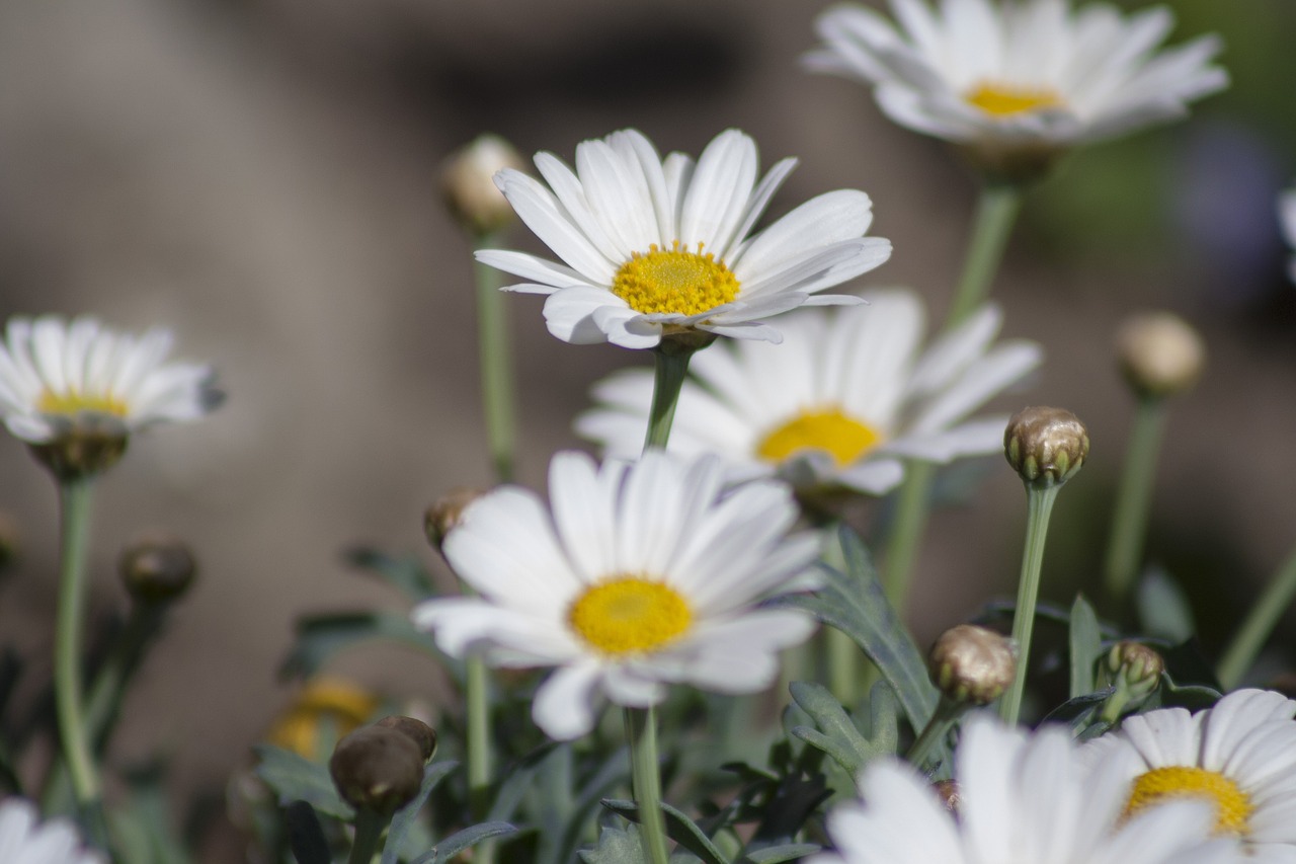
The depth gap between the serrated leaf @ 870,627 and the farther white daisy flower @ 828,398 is 5.8 cm.
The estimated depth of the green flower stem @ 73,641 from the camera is 19.9 cm.
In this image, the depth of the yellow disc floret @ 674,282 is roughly 17.6 cm.
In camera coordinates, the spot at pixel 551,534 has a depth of 16.2 cm.
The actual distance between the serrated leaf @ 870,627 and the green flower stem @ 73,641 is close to 8.1 cm.
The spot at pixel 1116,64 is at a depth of 23.9 cm.
